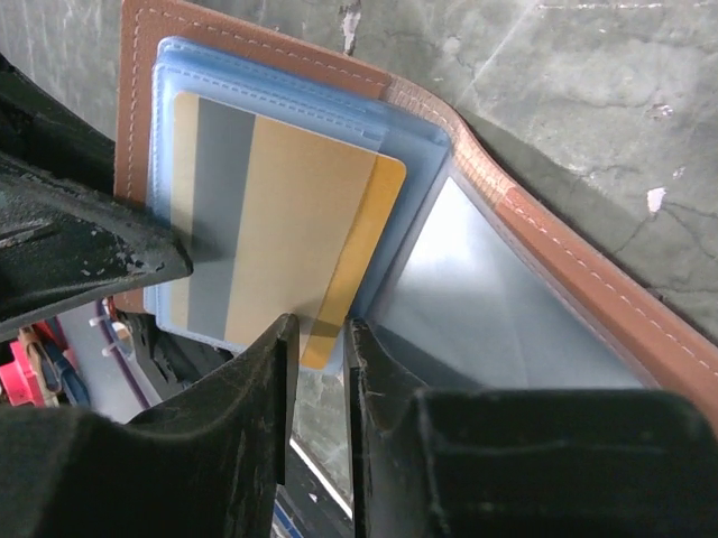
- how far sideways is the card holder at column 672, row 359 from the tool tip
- right: 64 millimetres
